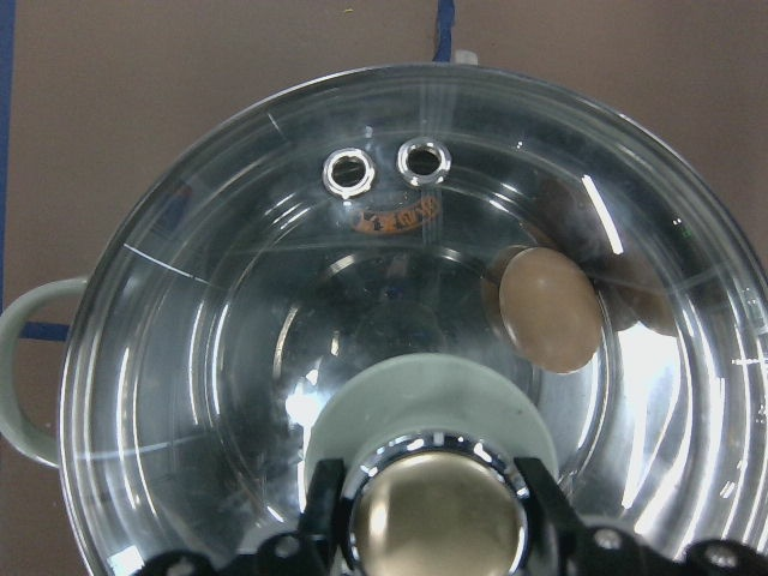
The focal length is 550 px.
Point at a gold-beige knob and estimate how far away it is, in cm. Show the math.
Position in the image: (438, 515)
Endpoints: (355, 513), (521, 513)
Span in the image = 521 - 355 = 166 px
Real span ≈ 3.9 cm
Distance from the camera = focal length · real span / span in the image = 550 · 3.9 / 166 = 12.9 cm
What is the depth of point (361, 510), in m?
0.132
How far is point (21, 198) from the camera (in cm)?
31.0
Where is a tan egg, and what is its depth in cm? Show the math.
Position in the image: (547, 300)
Endpoints: (521, 252), (579, 368)
Span in the image = √((579 - 521)² + (368 - 252)²) = 130 px
Real span ≈ 5.7 cm
Distance from the camera = focal length · real span / span in the image = 550 · 5.7 / 130 = 24.1 cm
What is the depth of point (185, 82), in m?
0.306
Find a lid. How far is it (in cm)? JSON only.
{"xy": [481, 216], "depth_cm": 25.4}
